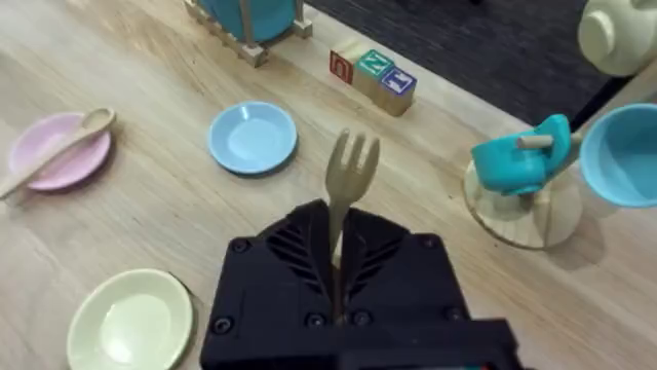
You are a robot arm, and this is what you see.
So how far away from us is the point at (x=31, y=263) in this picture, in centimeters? Roughly 28 centimeters
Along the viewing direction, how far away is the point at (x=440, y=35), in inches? Roughly 68 inches
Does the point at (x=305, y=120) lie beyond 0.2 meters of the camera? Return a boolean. True
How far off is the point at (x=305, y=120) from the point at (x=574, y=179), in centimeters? Roughly 25 centimeters
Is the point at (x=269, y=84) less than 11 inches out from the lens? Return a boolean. False
